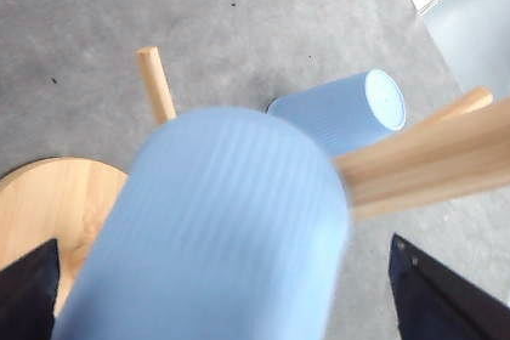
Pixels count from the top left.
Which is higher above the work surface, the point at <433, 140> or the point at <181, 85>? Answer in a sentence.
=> It's the point at <433, 140>.
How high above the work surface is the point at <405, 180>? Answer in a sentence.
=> Its height is 10.2 in.
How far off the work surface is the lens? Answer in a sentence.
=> It's 14.0 in up.
